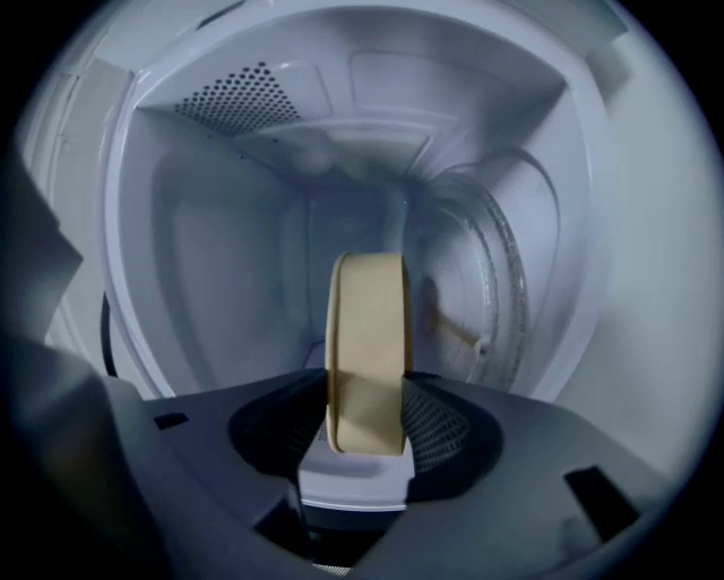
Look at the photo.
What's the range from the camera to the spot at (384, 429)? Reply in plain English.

In camera coordinates, the spot at (384, 429) has a depth of 9.4 centimeters.

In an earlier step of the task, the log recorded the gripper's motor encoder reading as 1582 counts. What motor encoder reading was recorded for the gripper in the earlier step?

1582 counts

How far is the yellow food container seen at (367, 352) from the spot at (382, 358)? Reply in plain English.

The yellow food container seen at (367, 352) and the spot at (382, 358) sit about 1.0 centimeters from each other.

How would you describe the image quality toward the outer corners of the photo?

The corners are dark, with strong vignetting from the wide-angle lens.

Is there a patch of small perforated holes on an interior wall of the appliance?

Yes, there is.

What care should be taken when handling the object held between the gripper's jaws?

Grip it gently to avoid crushing it.

